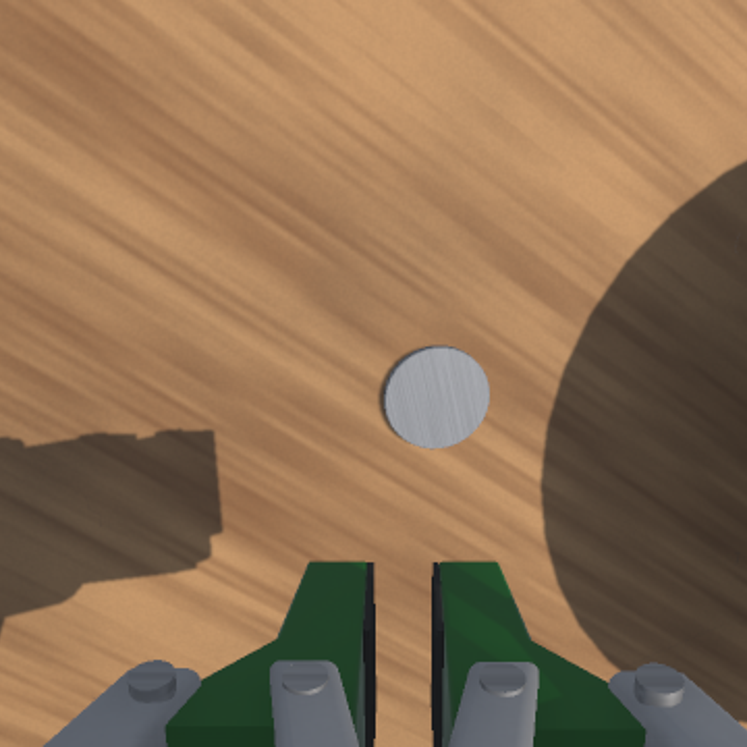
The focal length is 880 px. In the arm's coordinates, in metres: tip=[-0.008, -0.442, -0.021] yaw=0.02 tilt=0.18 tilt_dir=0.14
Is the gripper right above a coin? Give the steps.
Coin: pixel (436, 397)
Spot straight below the gripper: (345, 442)
Error right in the picture ~ 0.019 m
Error up in the picture ~ 0.010 m
Picture right, in the arm's axes = (cos(yaw), sin(yaw)) = (cos(0.02), sin(0.02)) = (1.000, 0.020)
Picture up, in the arm's axes = (-sin(yaw), cos(yaw)) = (-0.020, 1.000)
Move = error right * picture right + error up * picture up = 0.019 * (1.000, 0.020) + 0.010 * (-0.020, 1.000) = (0.019, 0.010) m
New position = tip + move = (-0.008, -0.442) + (0.019, 0.010) = (0.011, -0.432) m
Distance to move = sqrt(0.019**2 + 0.010**2) = 0.021 m
Lined up (within 0.02 m)? 0.021 >= 0.02, so no
